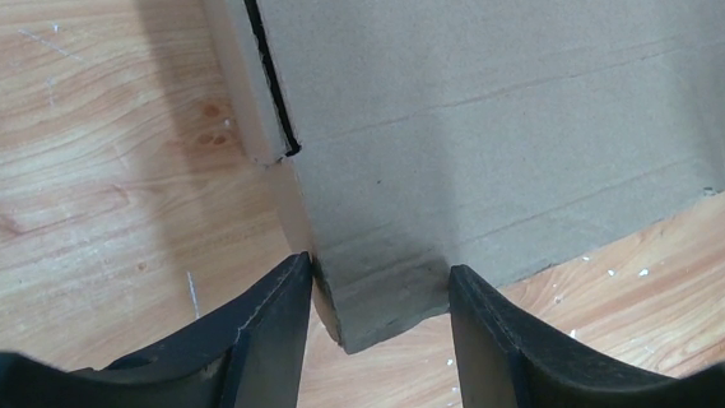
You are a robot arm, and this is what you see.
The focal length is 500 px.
[INFO] remaining stroke from the fingertips to the cardboard at pixel [519, 79] (inches): 2.3
[INFO] the cardboard at pixel [519, 79] lateral position vs fingertips (inches; use signs: + is left): -1.8
